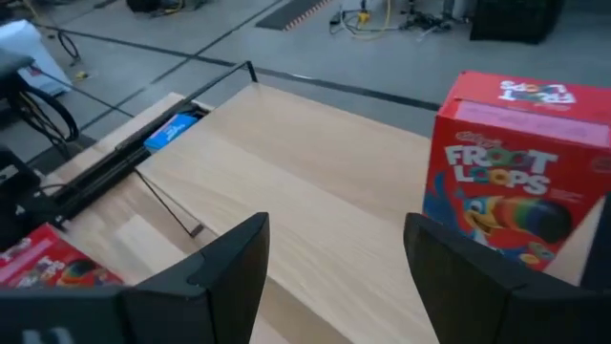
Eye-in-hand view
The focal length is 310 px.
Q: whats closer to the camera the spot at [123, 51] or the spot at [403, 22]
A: The spot at [403, 22]
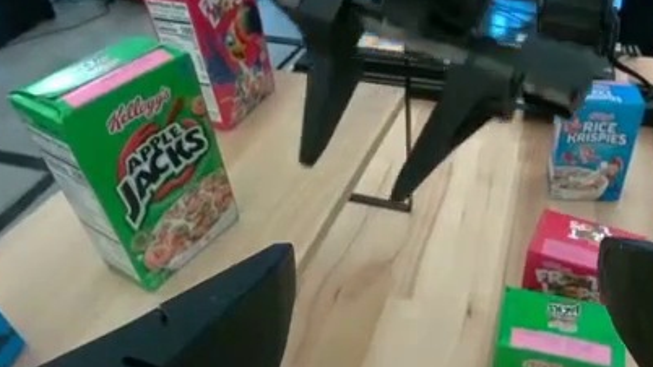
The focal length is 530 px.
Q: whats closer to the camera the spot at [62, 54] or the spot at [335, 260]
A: The spot at [335, 260]
